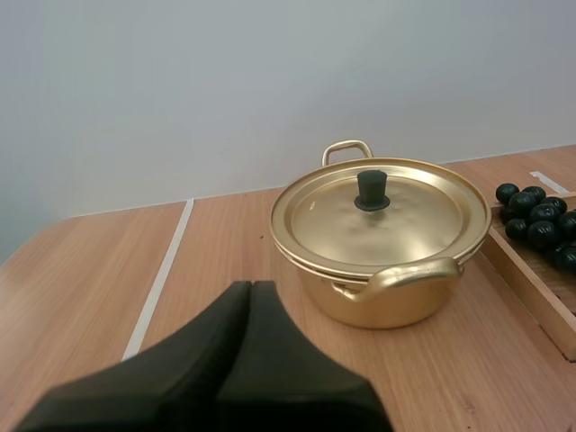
Which is nearest the camera out of the spot at (280, 150) and the knob at pixel (371, 191)?
Answer: The knob at pixel (371, 191) is the nearer one.
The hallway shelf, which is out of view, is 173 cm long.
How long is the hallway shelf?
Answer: 173 cm
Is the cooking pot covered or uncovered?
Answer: The pot is covered with its lid.
Compute the depth of the spot at (545, 323) in camera coordinates. No need to be exact.
Answer: Close to 247mm.
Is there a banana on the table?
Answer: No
The spot at (22, 96) is it farther from camera than the pot at pixel (396, 305)?
Answer: yes
Distance, the pot at pixel (396, 305) to the lid at pixel (409, 225)? No need to be exact.
Answer: 58mm or so.
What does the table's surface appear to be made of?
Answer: Wood or wood laminate
